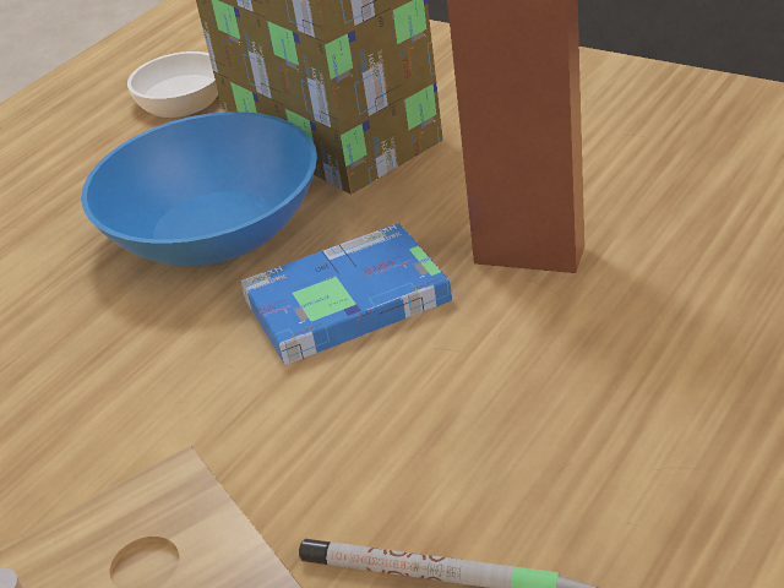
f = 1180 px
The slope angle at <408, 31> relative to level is 90°.
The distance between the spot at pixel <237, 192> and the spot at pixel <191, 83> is 0.14 m.
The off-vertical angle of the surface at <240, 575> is 90°.
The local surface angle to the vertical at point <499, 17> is 0°.
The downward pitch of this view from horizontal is 38°.
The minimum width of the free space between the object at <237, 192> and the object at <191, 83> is 0.07 m.
